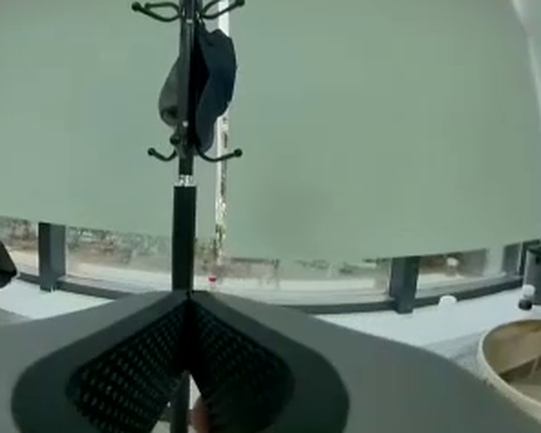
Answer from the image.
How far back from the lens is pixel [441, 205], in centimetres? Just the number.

116.4

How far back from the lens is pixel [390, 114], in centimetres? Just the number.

108.5

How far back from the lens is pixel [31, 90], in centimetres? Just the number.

87.0

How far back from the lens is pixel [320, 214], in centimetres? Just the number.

110.3

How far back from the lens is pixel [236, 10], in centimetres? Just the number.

94.7

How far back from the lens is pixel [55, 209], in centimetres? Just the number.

97.1

